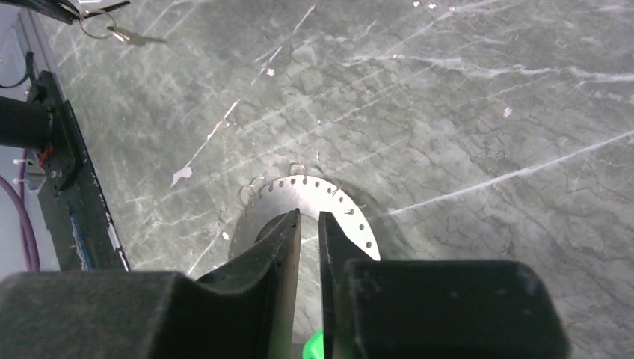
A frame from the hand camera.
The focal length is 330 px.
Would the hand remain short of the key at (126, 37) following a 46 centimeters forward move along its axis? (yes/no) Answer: no
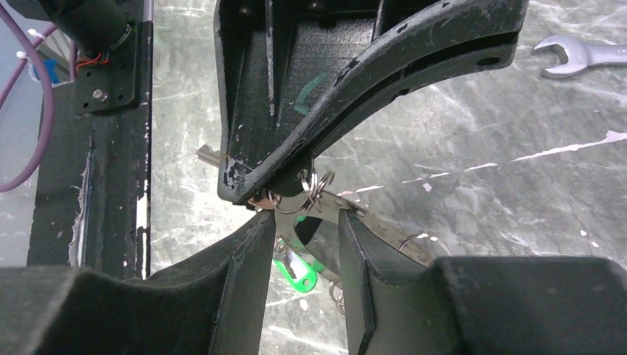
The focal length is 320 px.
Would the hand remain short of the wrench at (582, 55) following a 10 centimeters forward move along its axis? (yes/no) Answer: yes
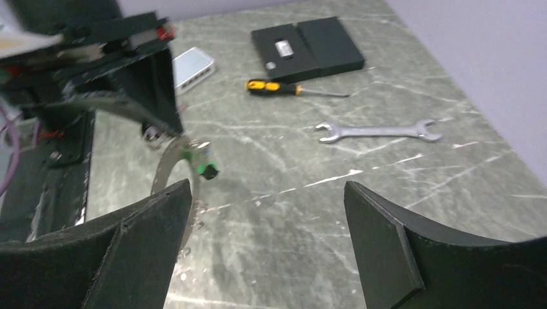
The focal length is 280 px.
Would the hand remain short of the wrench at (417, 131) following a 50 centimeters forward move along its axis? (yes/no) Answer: no
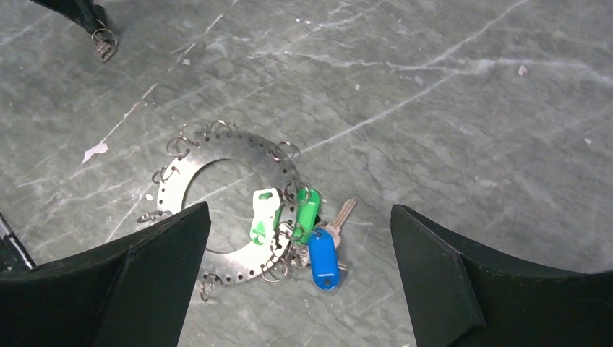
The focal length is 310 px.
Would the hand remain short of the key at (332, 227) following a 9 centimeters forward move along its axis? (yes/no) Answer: no
